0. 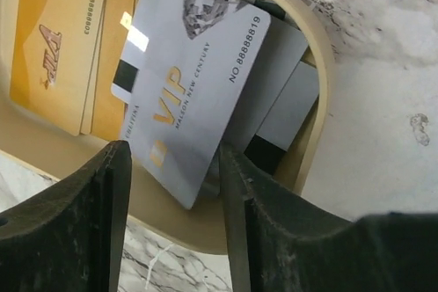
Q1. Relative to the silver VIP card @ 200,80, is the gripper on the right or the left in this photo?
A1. Left

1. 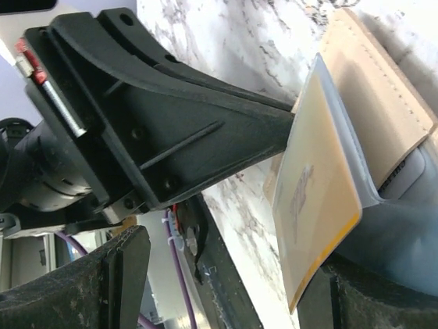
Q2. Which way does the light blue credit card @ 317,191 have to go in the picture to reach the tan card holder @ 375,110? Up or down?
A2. Up

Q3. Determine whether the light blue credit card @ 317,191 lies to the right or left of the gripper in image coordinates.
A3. Right

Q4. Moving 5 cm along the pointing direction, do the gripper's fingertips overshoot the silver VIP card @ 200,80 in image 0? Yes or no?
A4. Yes

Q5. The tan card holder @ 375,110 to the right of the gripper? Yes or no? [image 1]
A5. Yes

